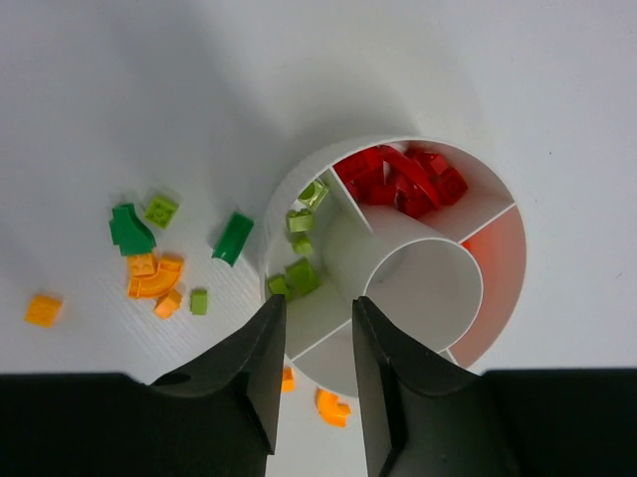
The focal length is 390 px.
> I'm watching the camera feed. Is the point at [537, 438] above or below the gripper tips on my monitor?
In the picture, the point at [537, 438] is below the gripper tips.
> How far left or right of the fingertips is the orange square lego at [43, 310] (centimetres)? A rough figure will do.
The left/right displacement of the orange square lego at [43, 310] relative to the tool tip is 18 cm left.
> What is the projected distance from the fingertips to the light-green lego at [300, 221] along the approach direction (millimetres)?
Counting only the direction the gripper points, the light-green lego at [300, 221] is ahead of the jaw tips by 92 mm.
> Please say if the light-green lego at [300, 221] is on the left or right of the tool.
The side of the gripper that the light-green lego at [300, 221] is on is the left.
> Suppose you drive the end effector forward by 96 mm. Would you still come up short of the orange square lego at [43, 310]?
no
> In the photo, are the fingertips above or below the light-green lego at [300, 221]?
In the photo, the fingertips are below the light-green lego at [300, 221].
